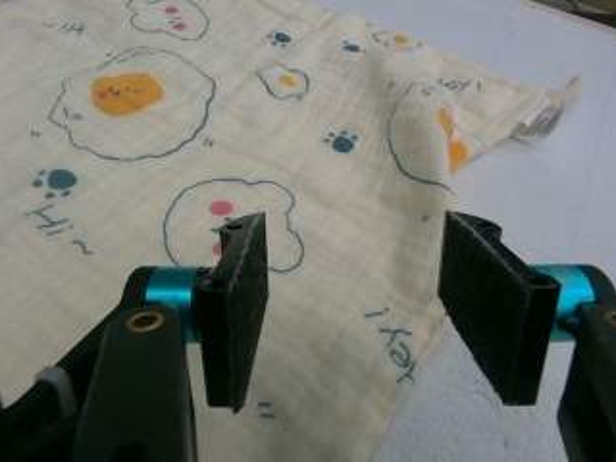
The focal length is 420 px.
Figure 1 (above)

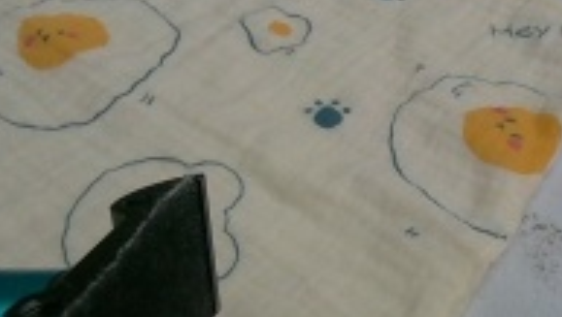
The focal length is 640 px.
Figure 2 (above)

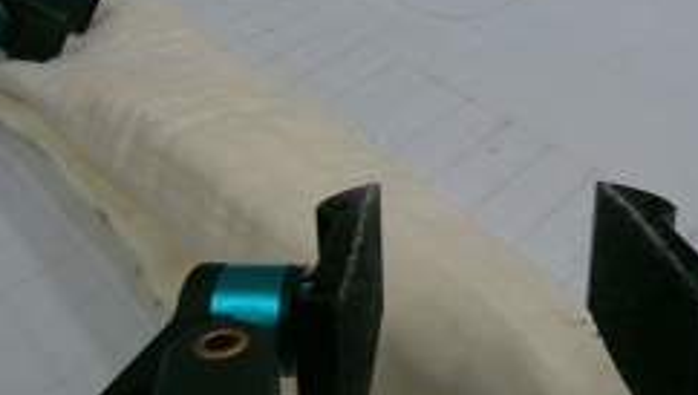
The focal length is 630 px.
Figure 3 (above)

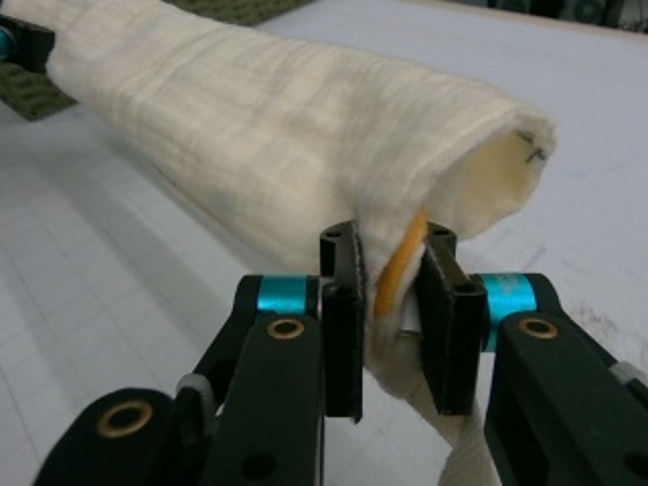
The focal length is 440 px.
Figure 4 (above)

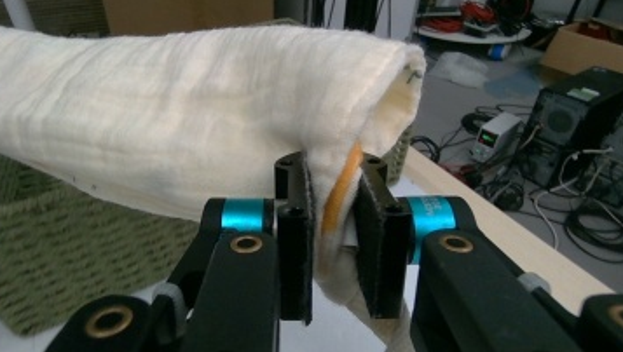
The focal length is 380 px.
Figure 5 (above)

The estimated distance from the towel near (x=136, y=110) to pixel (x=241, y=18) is 171.1 cm.
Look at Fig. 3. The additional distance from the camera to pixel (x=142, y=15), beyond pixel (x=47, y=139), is 4.8 cm.
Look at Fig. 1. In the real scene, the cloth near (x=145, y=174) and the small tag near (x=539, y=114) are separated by 20.4 cm, point to point.
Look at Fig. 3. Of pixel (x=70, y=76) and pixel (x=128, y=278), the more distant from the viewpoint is pixel (x=70, y=76).
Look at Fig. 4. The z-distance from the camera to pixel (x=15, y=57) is 24.5 cm.
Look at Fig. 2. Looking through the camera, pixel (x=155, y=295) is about 8.8 cm away.
